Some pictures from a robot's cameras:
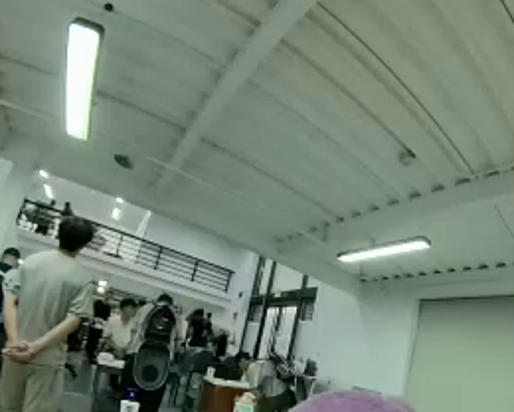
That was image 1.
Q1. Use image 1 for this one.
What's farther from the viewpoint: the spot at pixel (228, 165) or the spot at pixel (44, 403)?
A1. spot at pixel (228, 165)

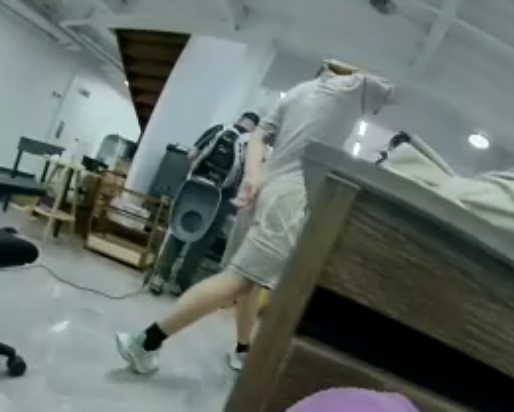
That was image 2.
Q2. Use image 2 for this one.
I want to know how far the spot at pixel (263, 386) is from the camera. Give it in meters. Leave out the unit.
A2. 0.14

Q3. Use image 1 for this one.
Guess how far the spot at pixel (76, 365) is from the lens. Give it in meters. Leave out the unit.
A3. 3.58

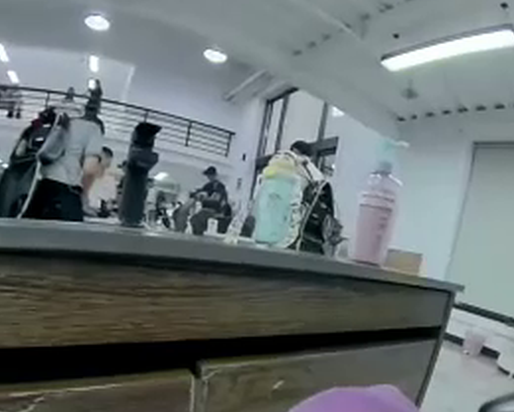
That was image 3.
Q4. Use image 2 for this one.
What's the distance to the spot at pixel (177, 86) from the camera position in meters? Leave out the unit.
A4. 3.42

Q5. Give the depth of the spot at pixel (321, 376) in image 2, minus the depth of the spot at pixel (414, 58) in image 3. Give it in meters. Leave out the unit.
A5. -2.30

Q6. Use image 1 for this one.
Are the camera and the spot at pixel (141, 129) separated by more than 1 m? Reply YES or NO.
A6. YES

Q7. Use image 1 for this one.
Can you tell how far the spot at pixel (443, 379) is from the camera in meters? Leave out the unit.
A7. 3.17

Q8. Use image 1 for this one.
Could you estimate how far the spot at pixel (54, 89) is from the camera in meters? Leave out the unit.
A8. 2.43

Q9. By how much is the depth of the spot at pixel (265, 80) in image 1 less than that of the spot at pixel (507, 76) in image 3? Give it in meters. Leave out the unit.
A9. 0.50

